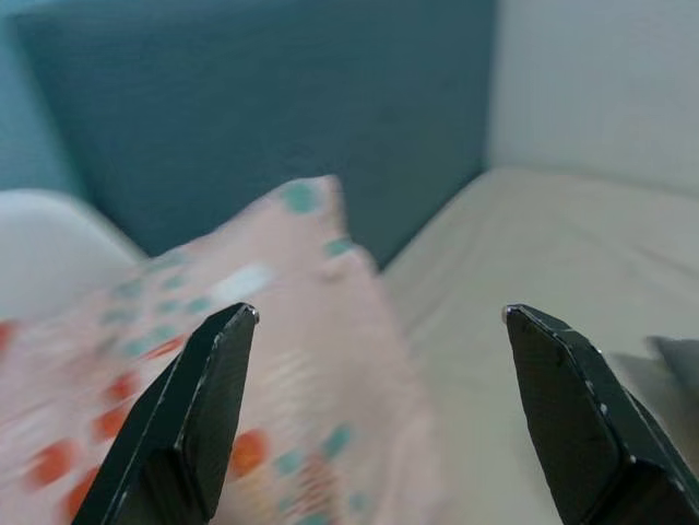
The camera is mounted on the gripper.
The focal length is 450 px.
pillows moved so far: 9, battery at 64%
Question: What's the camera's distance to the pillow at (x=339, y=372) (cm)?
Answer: 40.5 cm

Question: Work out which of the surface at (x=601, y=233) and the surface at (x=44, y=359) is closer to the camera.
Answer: The surface at (x=44, y=359)

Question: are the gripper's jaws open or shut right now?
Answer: open, with a gap between them

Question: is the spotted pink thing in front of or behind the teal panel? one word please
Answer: front

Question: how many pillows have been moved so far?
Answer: 9 pillows

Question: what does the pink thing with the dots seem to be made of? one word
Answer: fabric

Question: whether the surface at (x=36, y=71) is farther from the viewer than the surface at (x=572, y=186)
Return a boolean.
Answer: False

